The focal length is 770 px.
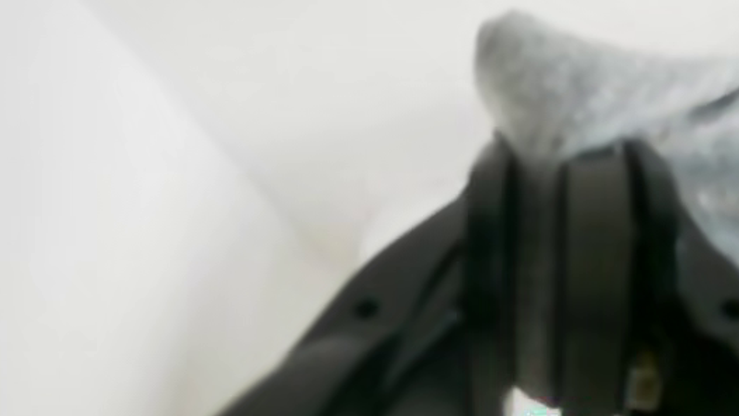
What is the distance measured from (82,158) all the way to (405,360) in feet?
2.049

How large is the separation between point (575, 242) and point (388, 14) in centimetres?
54.7

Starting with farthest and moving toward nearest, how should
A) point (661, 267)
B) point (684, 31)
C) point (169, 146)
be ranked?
1. point (169, 146)
2. point (684, 31)
3. point (661, 267)

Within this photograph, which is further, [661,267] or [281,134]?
[281,134]

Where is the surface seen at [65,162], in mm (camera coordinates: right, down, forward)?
(-221, -33, 654)

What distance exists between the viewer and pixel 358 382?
7.7cm

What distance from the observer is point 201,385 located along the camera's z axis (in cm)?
74.3

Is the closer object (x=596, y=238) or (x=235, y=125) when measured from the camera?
(x=596, y=238)

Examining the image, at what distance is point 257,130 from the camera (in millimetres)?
752

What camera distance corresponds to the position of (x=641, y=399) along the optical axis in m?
0.093

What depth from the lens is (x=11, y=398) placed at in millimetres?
608

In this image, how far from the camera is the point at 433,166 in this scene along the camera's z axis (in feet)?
2.415

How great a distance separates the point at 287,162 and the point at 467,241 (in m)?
0.690

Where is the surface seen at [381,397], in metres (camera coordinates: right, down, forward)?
(0.002, 0.019, 0.079)

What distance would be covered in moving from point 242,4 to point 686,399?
1.953 feet

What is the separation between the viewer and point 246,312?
2.598 feet

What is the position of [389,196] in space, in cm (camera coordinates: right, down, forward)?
(2.4, -1.2, 78.0)

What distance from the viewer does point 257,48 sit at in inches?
26.45

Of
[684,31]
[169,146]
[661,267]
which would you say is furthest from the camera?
[169,146]

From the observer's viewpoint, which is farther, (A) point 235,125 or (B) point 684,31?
(A) point 235,125

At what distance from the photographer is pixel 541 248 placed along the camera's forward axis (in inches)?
4.08

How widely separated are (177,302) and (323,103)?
217mm

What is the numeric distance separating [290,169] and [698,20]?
41.2 centimetres
